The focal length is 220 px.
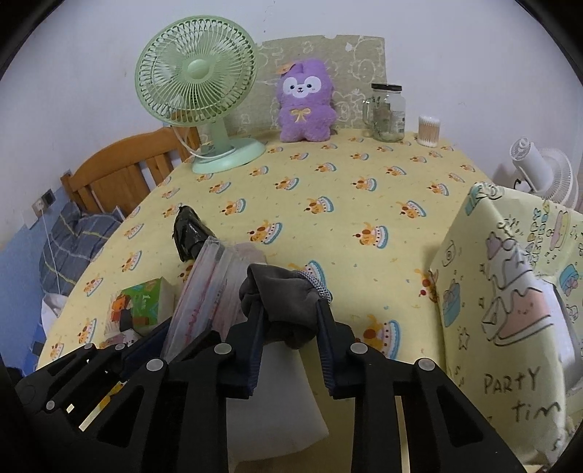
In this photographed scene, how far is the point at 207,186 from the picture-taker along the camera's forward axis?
371mm

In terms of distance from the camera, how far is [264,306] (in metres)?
0.111

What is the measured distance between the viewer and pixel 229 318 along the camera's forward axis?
0.149 metres

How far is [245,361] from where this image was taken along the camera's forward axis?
7.3cm

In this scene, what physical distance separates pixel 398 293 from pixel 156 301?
20.5 cm

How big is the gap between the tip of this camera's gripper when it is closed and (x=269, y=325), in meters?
0.022

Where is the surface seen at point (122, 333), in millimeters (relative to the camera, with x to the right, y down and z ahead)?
(-143, 72, 143)

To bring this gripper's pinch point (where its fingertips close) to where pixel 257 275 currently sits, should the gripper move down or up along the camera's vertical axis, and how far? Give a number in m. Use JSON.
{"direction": "up", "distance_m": 0.022}

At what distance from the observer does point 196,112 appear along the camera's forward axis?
1.010 feet

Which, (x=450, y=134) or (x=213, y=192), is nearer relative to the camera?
(x=213, y=192)

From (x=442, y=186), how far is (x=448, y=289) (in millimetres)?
232

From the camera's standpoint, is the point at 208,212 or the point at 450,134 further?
the point at 450,134

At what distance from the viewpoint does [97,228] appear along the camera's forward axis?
26.21 inches

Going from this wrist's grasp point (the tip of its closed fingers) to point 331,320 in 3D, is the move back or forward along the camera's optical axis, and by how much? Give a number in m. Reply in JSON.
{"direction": "back", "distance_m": 0.032}

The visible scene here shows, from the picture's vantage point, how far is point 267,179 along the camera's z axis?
1.153 feet

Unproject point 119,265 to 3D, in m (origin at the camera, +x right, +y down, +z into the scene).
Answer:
(-0.237, 0.022, 0.247)

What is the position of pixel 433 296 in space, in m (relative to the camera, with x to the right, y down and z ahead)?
(0.122, 0.040, 0.160)

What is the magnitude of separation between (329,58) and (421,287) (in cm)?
56.9

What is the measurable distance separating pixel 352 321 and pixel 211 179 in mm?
355

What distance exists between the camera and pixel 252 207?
294mm

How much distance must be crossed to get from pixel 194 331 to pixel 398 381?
11.9cm

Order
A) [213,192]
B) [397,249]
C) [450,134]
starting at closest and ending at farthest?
[397,249] → [213,192] → [450,134]

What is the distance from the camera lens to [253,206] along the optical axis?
0.295m

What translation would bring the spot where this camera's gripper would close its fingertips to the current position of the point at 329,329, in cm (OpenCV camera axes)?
(1.6, -0.2, -3.8)

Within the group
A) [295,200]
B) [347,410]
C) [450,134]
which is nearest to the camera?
[347,410]

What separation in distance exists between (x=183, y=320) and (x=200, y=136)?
0.658 meters

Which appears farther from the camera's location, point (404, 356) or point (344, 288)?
point (344, 288)
